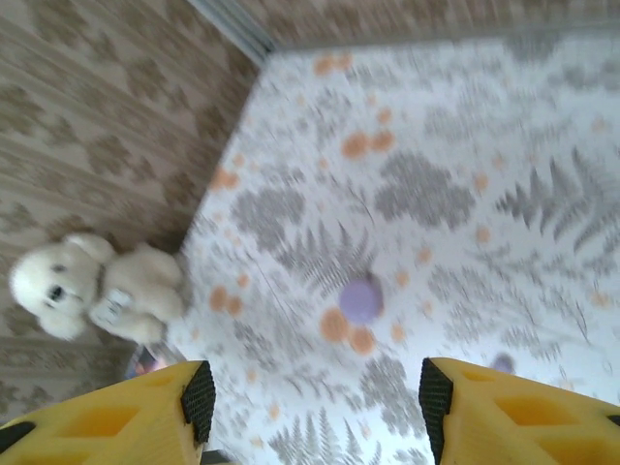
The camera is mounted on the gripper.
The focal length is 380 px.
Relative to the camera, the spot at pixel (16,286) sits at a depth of 0.528 m.
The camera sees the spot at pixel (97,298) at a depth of 0.556 m.
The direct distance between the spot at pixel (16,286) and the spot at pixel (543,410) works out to 0.652 m.
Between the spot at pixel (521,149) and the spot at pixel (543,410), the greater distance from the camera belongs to the spot at pixel (521,149).
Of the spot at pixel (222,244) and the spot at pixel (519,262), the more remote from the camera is the spot at pixel (222,244).
